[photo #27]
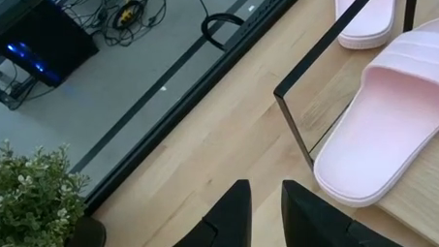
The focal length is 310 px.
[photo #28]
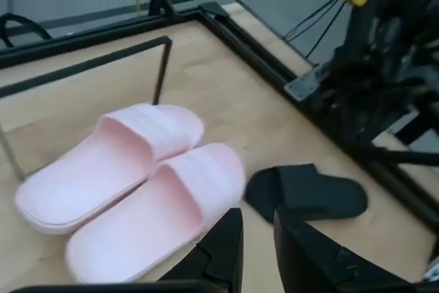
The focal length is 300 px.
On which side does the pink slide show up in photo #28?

Left

